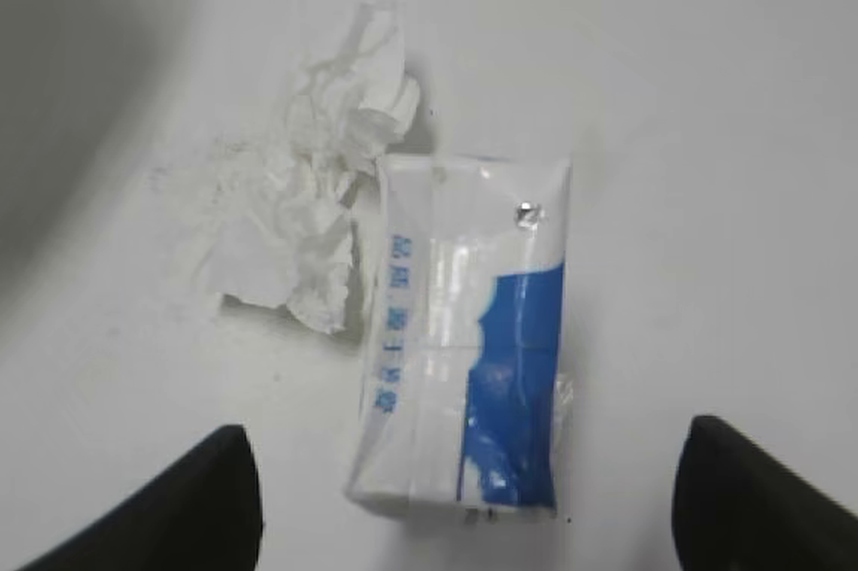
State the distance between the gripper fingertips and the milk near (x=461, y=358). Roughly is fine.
2cm
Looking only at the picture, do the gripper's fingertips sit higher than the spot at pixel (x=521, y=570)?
yes
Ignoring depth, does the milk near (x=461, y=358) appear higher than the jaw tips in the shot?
yes
